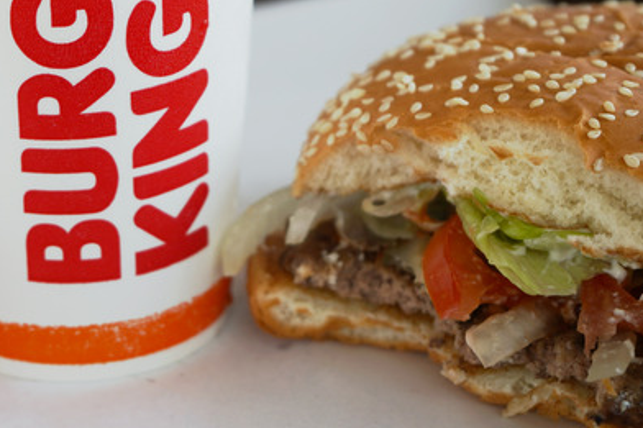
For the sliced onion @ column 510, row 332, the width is 0.8 cm.
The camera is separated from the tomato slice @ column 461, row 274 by 37.8 cm.
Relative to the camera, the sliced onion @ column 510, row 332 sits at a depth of 37.3 cm.
